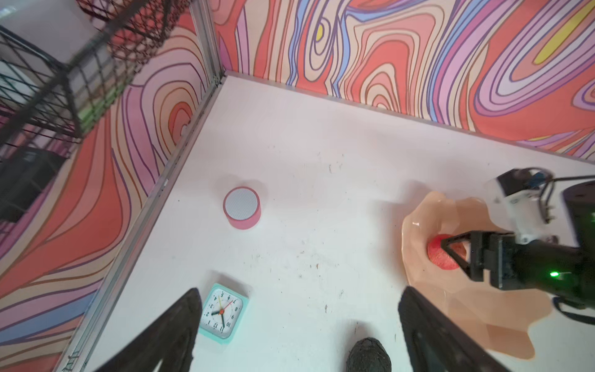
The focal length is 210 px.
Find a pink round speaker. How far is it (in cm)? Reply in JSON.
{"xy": [242, 200], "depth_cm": 35.7}
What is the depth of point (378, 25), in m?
0.458
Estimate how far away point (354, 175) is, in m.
0.479
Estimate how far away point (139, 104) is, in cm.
37.2
